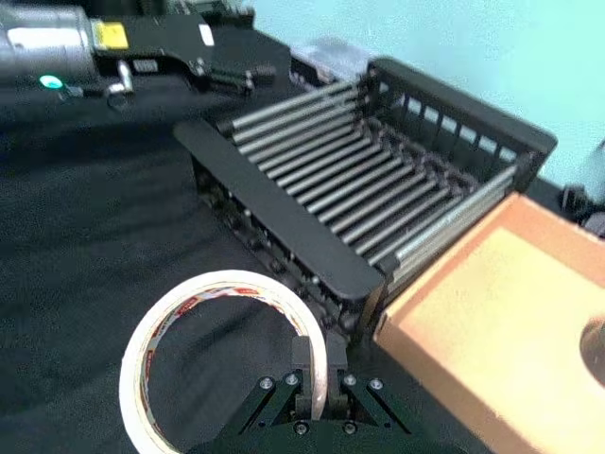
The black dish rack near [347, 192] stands 8.9 cm high.
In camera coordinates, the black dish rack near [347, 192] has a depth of 38.2 cm.
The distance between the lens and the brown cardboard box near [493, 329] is 29.3 cm.
